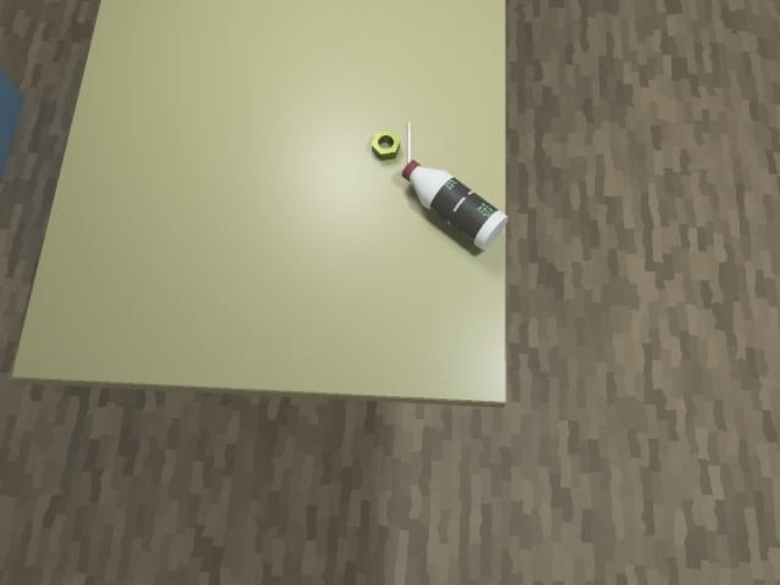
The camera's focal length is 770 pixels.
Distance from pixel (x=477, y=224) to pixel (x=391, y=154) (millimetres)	186
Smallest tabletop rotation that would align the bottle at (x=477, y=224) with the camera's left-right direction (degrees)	41
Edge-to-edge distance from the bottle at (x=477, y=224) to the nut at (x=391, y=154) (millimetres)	36
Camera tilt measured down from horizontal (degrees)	69
